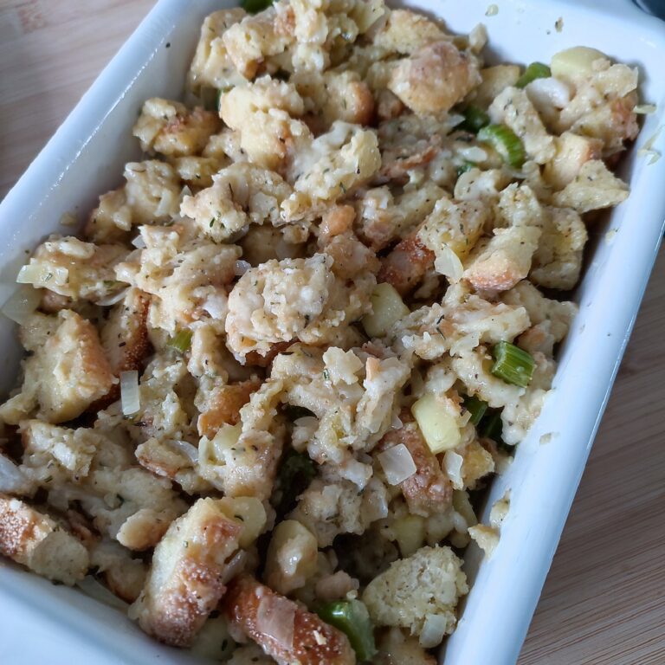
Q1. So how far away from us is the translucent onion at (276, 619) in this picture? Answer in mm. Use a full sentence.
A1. From the viewpoint of this photo, the translucent onion at (276, 619) is 368 millimeters away.

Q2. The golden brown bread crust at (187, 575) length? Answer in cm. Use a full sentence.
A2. From one end to the other, the golden brown bread crust at (187, 575) is roughly 4.8 centimeters.

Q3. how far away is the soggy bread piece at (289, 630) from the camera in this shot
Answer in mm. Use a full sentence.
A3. Seen from the camera, the soggy bread piece at (289, 630) lies at a depth of 367 millimeters.

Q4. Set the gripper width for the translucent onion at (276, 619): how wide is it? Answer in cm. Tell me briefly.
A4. The translucent onion at (276, 619) is roughly 1.3 centimeters across.

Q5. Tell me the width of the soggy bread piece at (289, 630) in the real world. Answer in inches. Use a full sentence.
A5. A grasp on the soggy bread piece at (289, 630) requires a jaw opening of about 0.7 inches.

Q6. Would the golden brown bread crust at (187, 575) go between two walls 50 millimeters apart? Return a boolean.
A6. True

